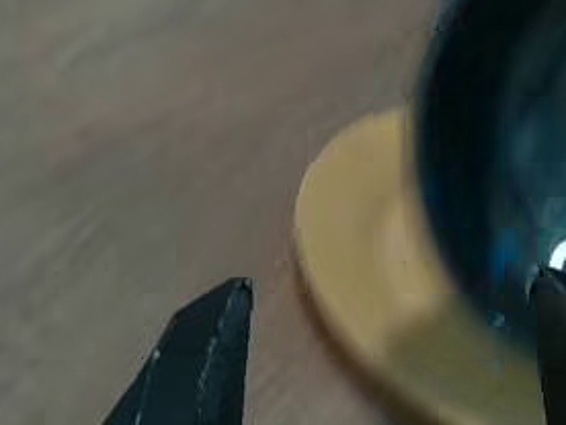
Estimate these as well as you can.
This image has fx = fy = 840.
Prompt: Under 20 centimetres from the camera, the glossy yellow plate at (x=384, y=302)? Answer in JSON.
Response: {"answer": false}

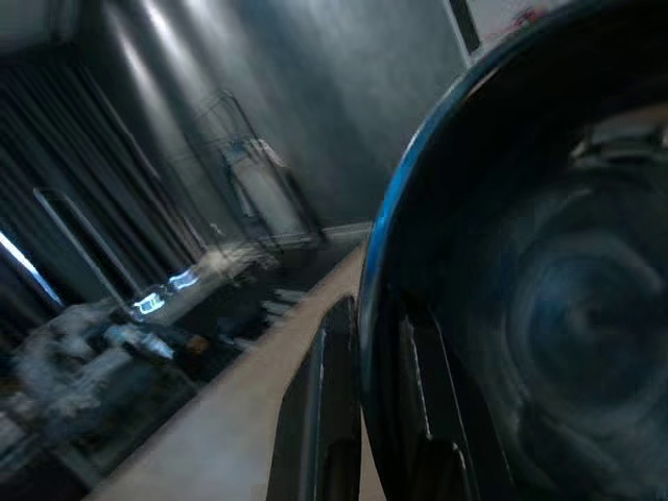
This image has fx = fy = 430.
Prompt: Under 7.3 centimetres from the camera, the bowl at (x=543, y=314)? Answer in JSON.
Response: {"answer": false}

